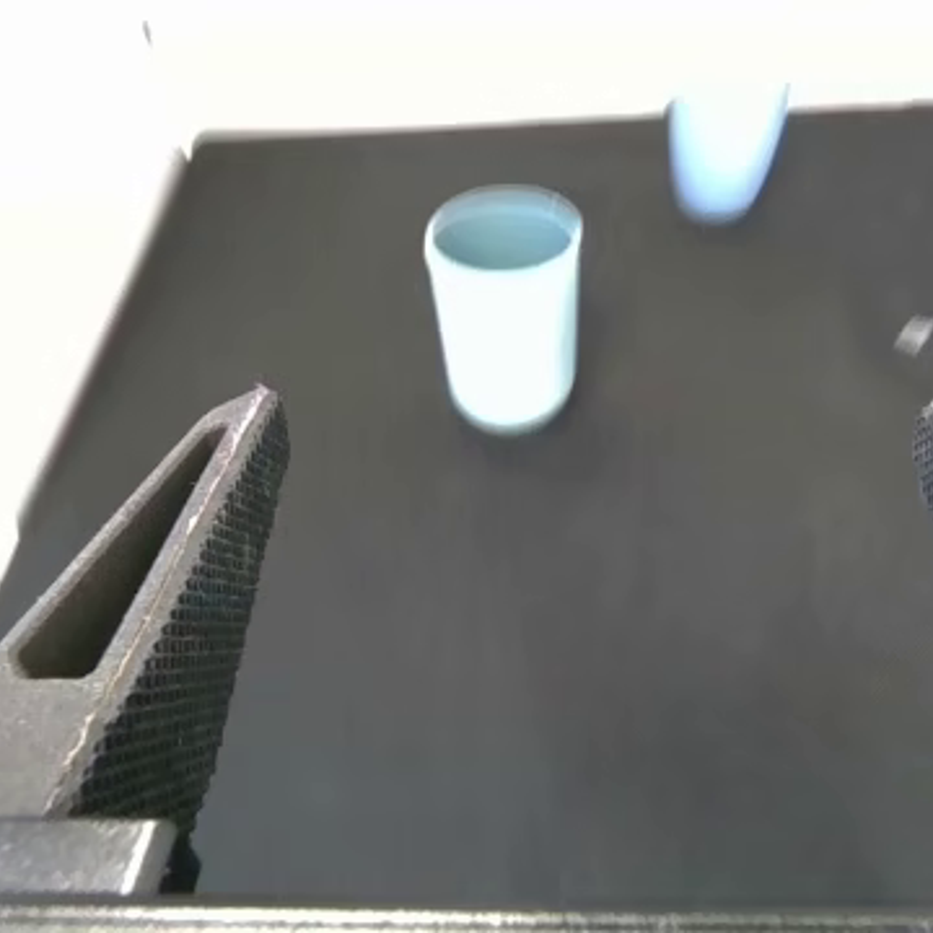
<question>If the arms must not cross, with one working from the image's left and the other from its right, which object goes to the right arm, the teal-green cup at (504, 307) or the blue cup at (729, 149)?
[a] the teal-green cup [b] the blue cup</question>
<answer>b</answer>
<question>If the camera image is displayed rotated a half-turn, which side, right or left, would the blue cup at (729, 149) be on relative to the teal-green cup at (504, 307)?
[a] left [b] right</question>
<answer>a</answer>
